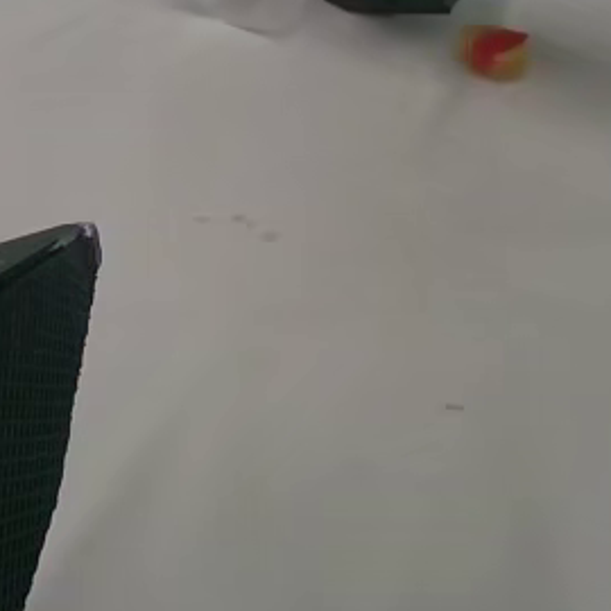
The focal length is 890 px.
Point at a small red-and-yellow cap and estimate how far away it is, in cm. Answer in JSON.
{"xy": [498, 53], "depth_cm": 38.1}
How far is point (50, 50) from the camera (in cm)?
37.3
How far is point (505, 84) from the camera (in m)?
0.382
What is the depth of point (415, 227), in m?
0.307
